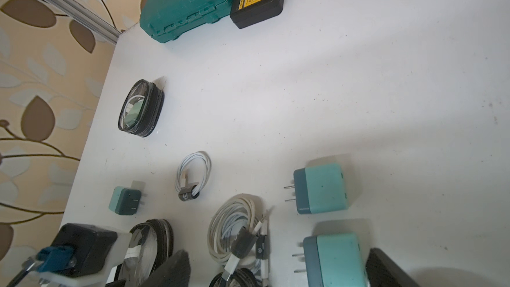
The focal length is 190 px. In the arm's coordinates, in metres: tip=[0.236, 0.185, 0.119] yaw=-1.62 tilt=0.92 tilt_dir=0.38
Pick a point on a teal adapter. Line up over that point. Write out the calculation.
Teal adapter: at (333, 263)
Spot straight below the gripper: (323, 246)
Gap right in the image ≈ 0.008 m
Gap up in the image ≈ -0.012 m
Image right, in the arm's axes = (cos(yaw), sin(yaw)) = (cos(-1.62), sin(-1.62)) = (-0.049, -0.999)
Image up, in the arm's axes = (-sin(yaw), cos(yaw)) = (0.999, -0.049)
Move = gap right × image right + gap up × image up = 0.008 × (-0.049, -0.999) + (-0.012) × (0.999, -0.049) = (-0.012, -0.007) m
New position = tip + move = (0.236, 0.185) + (-0.012, -0.007) = (0.224, 0.178) m
Distance to move = √((-0.012)² + (-0.007)²) = 0.014 m
Lined up to begin with (within 0.02 m)? 0.014 < 0.02, so yes
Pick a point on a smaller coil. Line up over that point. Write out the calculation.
Smaller coil: at (193, 173)
Spot straight below the gripper: (323, 246)
Gap right in the image ≈ -0.205 m
Gap up in the image ≈ 0.086 m
Image right, in the arm's axes = (cos(yaw), sin(yaw)) = (cos(-1.62), sin(-1.62)) = (-0.049, -0.999)
Image up, in the arm's axes = (-sin(yaw), cos(yaw)) = (0.999, -0.049)
Move = gap right × image right + gap up × image up = -0.205 × (-0.049, -0.999) + 0.086 × (0.999, -0.049) = (0.096, 0.201) m
New position = tip + move = (0.236, 0.185) + (0.096, 0.201) = (0.332, 0.386) m
Distance to move = √(0.096² + 0.201²) = 0.223 m
Lined up to begin with (within 0.02 m)? 0.223 ≥ 0.02, so no
